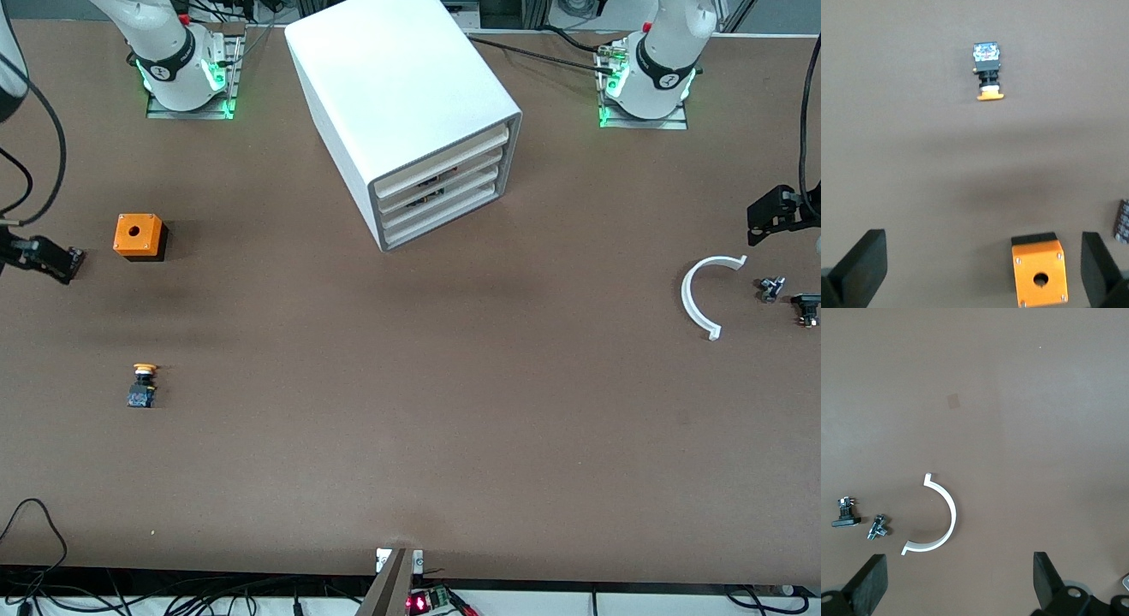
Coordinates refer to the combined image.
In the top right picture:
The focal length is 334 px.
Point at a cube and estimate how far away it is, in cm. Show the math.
Position in the image: (1039, 270)
Edge pixels: (1036, 241), (1044, 305)
Apparent size = sqrt((1044 - 1036)**2 + (305 - 241)**2) = 64 px
Real size ~ 8.8 cm
Distance from the camera = focal length * real size / apparent size = 334 * 8.8 / 64 = 45.9 cm
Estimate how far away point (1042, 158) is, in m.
0.51
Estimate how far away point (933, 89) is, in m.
0.50
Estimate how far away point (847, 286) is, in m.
0.11
